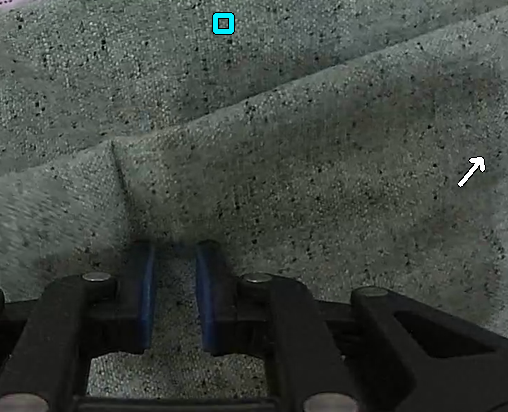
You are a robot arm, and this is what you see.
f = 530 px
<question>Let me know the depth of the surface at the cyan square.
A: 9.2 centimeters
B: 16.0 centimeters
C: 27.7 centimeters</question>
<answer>B</answer>
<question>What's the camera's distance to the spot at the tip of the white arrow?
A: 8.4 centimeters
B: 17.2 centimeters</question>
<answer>B</answer>
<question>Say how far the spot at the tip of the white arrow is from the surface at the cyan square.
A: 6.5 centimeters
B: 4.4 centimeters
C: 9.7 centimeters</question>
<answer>C</answer>
